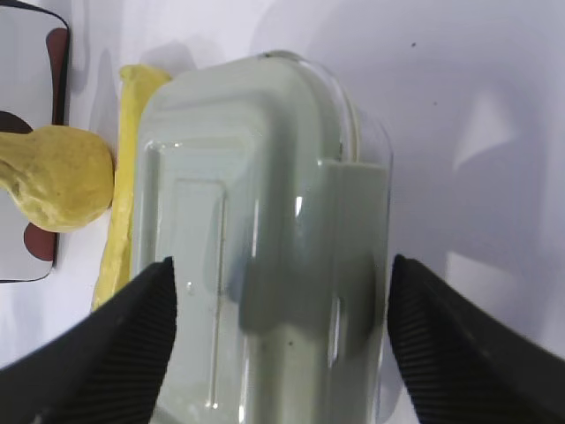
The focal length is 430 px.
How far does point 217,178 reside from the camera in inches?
5.10

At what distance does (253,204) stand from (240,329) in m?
0.035

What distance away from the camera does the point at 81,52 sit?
0.372m

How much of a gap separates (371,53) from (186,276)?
105mm

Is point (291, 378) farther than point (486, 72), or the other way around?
point (486, 72)

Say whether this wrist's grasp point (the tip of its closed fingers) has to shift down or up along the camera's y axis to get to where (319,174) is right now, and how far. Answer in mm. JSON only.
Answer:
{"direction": "up", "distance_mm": 31}

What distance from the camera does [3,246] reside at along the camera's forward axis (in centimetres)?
37.0

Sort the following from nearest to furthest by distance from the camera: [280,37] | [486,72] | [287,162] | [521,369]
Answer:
[521,369]
[287,162]
[486,72]
[280,37]

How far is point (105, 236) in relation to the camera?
332 mm

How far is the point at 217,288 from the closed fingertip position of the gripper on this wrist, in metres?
0.021

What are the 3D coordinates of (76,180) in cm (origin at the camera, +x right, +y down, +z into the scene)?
(-13.7, -1.0, 28.7)

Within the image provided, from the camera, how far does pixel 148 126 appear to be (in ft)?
0.525

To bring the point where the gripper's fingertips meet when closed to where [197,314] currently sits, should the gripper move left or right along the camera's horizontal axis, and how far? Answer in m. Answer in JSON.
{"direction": "left", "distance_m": 0.026}

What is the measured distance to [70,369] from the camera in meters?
0.070

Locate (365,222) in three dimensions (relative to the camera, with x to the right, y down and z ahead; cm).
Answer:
(2.1, 0.7, 11.3)

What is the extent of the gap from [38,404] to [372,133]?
4.99 inches

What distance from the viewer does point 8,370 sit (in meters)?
0.070

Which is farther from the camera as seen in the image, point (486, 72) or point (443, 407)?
point (486, 72)

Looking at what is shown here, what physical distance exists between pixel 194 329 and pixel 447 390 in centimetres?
8.1

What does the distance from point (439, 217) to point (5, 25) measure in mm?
380

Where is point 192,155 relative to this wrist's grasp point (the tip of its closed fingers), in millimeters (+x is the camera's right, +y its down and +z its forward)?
(-28, -38, 18)

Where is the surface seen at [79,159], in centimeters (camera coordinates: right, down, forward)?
(-13.7, -2.4, 29.1)

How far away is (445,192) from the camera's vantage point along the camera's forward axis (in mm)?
143

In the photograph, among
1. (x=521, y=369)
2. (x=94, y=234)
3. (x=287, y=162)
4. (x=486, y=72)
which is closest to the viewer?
(x=521, y=369)

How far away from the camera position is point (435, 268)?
0.145 meters

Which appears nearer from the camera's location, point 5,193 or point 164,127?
point 164,127

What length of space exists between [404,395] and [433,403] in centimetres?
6.7
